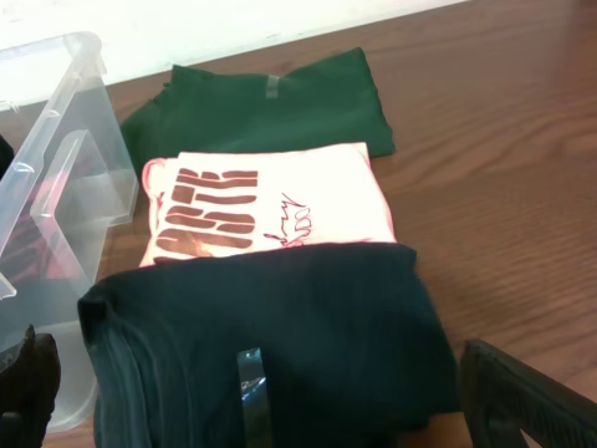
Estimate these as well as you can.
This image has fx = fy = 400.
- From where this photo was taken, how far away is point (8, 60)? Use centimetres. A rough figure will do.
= 28
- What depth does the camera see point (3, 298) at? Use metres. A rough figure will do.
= 0.17
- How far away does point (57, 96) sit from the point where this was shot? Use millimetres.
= 239
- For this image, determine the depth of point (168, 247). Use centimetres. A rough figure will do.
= 26
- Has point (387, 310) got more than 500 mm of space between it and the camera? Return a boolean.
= False
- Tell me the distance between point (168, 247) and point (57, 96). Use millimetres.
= 118
